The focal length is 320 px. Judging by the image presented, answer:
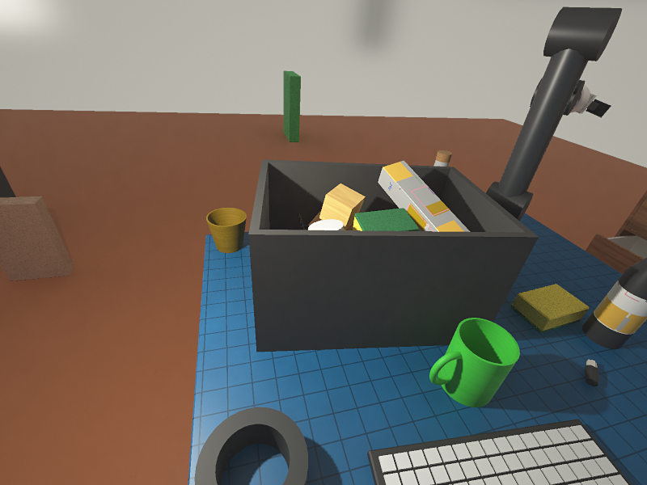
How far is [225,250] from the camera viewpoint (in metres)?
0.70

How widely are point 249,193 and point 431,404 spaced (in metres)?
2.16

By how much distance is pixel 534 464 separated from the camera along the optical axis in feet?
1.23

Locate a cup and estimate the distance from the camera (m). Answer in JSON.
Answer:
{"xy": [227, 234], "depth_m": 0.668}

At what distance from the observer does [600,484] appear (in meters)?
0.36

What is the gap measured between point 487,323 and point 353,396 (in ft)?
0.72

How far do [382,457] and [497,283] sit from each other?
283mm

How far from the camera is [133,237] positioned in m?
1.81

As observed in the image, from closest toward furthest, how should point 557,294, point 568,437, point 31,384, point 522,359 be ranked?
point 568,437, point 522,359, point 557,294, point 31,384

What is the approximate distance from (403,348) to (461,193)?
30.2cm

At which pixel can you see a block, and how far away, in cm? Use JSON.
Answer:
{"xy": [342, 205], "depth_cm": 52.0}

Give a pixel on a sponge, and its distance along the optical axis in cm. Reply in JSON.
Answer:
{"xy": [548, 308], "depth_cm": 57.5}

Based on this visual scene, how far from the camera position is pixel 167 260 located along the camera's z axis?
166.0cm

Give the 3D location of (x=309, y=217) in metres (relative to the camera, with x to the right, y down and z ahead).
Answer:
(-0.029, -0.053, 0.654)

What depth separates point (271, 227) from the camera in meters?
0.66

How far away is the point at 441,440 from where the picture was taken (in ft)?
1.30

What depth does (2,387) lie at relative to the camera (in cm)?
104.9

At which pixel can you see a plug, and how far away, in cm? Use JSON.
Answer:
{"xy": [591, 373], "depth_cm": 49.5}

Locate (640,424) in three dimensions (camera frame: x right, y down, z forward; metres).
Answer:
(0.448, 0.257, 0.445)

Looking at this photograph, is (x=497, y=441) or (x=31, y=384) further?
(x=31, y=384)

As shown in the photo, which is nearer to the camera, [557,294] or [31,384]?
[557,294]
